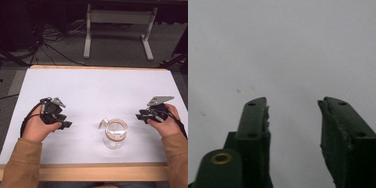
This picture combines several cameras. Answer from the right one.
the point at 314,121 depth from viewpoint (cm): 16.0
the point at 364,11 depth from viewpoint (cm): 20.5
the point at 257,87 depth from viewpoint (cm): 16.9
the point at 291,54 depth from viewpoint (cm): 18.2
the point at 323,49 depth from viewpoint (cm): 18.6
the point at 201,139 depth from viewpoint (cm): 15.1
